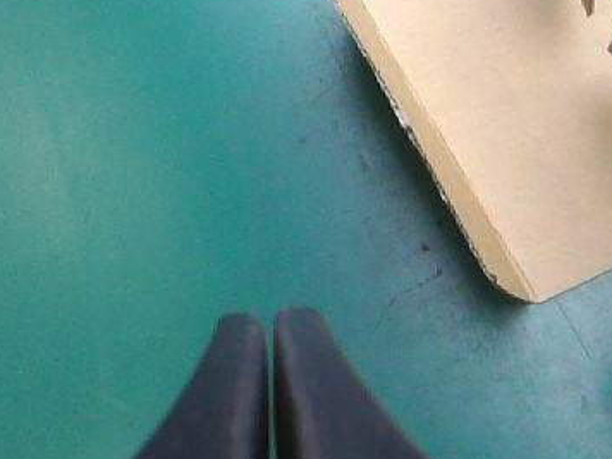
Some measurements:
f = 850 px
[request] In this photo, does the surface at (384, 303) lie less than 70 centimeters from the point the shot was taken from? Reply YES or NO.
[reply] YES
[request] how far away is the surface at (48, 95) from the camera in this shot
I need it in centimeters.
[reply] The surface at (48, 95) sits about 45.7 centimeters away.
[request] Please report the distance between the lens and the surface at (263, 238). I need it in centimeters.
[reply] Depth: 41.0 centimeters.
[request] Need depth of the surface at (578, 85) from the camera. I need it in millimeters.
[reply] About 389 millimeters.
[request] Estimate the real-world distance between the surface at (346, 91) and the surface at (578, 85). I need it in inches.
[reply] I'd say 4.2 inches.
